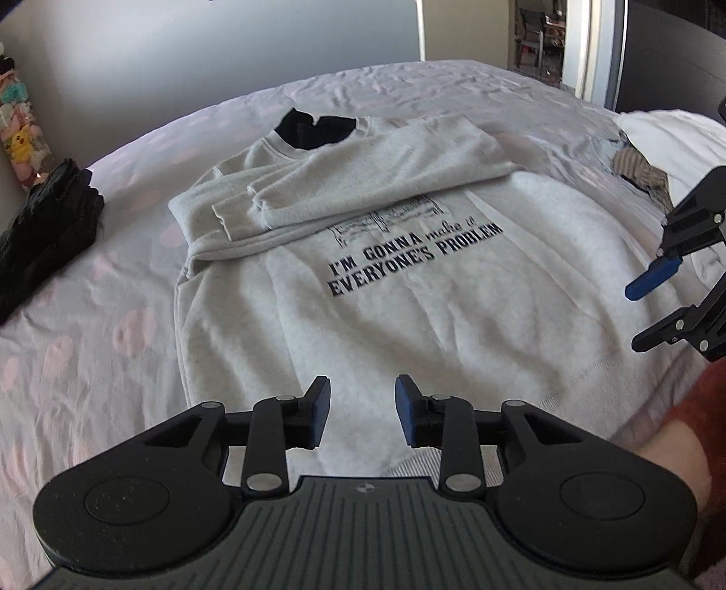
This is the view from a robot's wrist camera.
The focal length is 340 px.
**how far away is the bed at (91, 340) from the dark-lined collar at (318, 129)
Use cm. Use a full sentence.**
The straight-line distance between the dark-lined collar at (318, 129) and the bed at (91, 340) is 50.0cm.

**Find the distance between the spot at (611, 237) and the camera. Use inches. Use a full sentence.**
The camera is separated from the spot at (611, 237) by 12.5in.

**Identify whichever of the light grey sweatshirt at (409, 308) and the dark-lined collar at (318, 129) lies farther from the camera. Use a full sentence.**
Looking at the light grey sweatshirt at (409, 308) and the dark-lined collar at (318, 129), the one further back is the dark-lined collar.

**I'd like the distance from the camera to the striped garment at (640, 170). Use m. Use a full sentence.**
Measured from the camera, the striped garment at (640, 170) is 0.429m away.

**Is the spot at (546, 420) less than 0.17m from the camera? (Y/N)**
Y.

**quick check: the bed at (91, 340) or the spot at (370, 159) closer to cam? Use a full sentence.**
Looking at the bed at (91, 340) and the spot at (370, 159), the camera sits closer to the bed at (91, 340).

